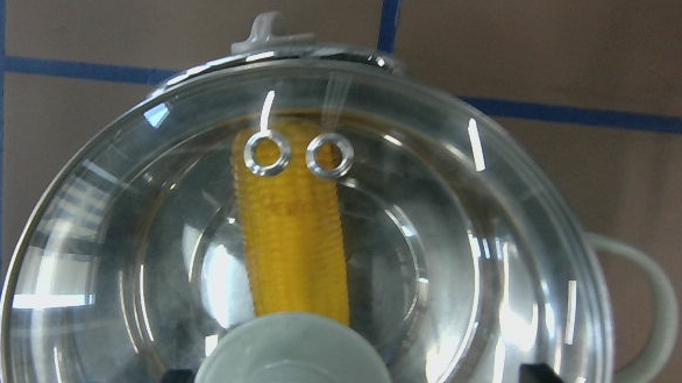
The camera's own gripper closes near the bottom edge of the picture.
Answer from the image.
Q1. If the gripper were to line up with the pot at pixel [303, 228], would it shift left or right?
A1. Left.

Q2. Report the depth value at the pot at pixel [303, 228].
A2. 24 cm.

